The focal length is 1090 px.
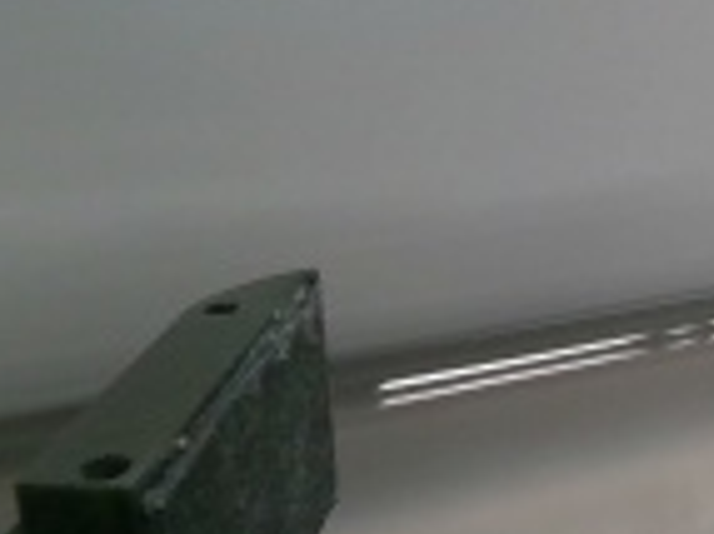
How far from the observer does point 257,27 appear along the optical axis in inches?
4.81

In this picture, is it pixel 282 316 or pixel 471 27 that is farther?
pixel 471 27

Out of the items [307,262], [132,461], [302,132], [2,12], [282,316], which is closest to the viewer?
[132,461]

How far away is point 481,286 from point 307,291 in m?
0.079

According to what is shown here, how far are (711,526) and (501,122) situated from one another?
0.074 m

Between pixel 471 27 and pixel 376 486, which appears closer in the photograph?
pixel 471 27

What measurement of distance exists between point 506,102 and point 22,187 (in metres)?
0.058

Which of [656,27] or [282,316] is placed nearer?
[282,316]

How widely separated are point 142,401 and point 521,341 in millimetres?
113

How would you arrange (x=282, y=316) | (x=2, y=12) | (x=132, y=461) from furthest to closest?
(x=2, y=12), (x=282, y=316), (x=132, y=461)

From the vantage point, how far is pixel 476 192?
15.3 cm

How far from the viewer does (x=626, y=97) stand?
0.480 ft

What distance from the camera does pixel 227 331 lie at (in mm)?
90

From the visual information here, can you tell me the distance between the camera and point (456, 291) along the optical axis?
172 millimetres

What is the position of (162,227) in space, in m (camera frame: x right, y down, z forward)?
(-0.023, -0.005, 0.142)

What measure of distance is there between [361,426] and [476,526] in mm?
24

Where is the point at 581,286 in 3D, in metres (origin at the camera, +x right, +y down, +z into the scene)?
(0.038, 0.003, 0.181)

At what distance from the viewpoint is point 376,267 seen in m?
0.161

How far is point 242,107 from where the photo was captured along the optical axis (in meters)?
0.130

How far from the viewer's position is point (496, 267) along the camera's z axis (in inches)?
6.68

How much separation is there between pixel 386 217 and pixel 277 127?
0.025 m

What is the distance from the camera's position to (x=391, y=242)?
15.7 centimetres

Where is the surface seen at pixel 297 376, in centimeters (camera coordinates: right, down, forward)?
(-0.5, 0.9, 9.4)
